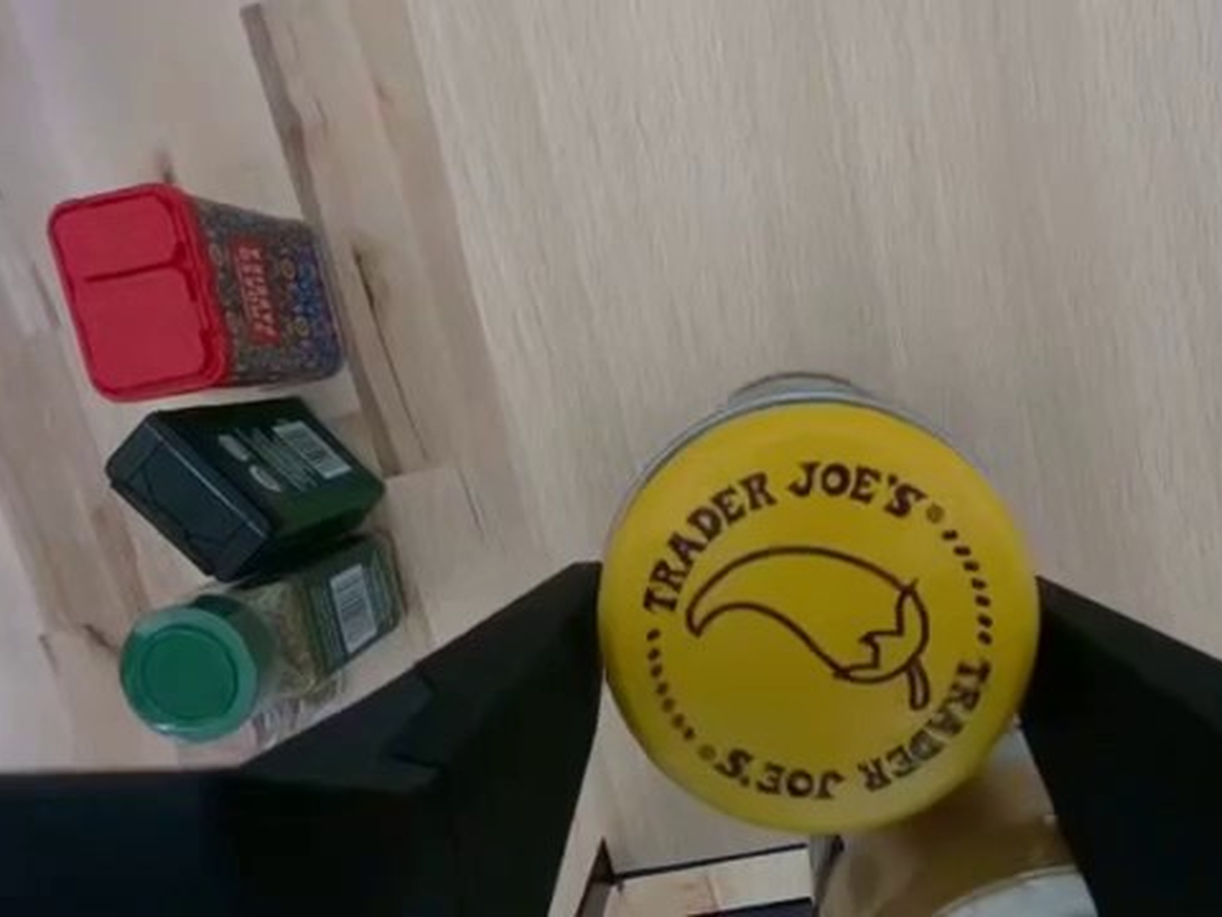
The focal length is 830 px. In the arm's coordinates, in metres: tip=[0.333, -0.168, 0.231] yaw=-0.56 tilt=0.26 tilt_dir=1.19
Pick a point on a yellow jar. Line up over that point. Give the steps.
Yellow jar: pixel (815, 602)
Going straight down, the gripper lands at: (811, 606)
Gap right in the picture ≈ -0.001 m
Gap up in the picture ≈ 0.007 m
Picture right, in the arm's axes = (cos(yaw), sin(yaw)) = (cos(-0.56), sin(-0.56)) = (0.847, -0.531)
Picture up, in the arm's axes = (-sin(yaw), cos(yaw)) = (0.531, 0.847)
Move = gap right × picture right + gap up × picture up = -0.001 × (0.847, -0.531) + 0.007 × (0.531, 0.847) = (0.003, 0.006) m
Goal = tip + move = (0.333, -0.168) + (0.003, 0.006) = (0.336, -0.162) m
Distance to move = √(0.003² + 0.006²) = 0.007 m
Lined up already (within 0.02 m)? 0.007 < 0.02, so yes
